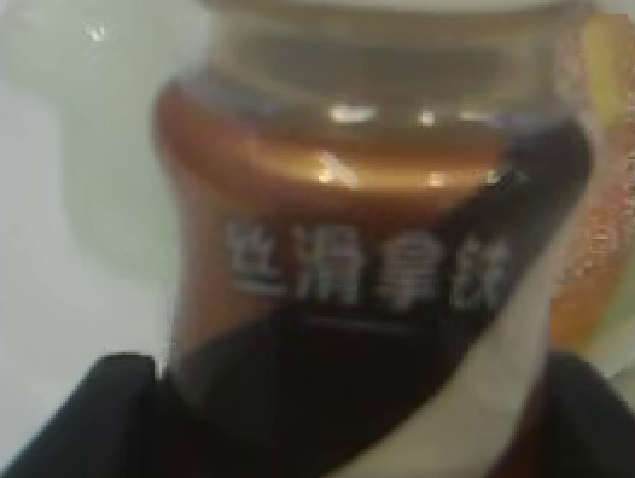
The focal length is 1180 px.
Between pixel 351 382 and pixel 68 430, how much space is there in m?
0.03

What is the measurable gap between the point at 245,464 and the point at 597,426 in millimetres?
31

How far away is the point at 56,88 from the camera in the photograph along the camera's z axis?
25.7 cm

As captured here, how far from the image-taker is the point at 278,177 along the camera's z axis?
0.09 meters

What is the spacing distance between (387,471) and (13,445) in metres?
0.17

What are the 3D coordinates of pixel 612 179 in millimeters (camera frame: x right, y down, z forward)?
(58, -12, 235)

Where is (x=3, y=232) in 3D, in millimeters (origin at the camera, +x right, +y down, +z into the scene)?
(-78, -2, 297)

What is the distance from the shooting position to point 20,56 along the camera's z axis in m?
0.26

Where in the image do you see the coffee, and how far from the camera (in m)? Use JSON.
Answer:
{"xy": [380, 196], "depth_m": 0.085}

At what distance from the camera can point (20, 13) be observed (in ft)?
0.89

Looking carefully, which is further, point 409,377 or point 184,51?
point 184,51

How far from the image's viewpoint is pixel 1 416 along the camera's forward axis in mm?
253

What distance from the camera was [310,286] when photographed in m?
0.09

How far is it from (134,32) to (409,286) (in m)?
0.23

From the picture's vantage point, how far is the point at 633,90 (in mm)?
246

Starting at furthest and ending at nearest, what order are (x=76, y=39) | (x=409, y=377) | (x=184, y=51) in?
(x=184, y=51)
(x=76, y=39)
(x=409, y=377)

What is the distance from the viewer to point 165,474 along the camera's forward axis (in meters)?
0.10
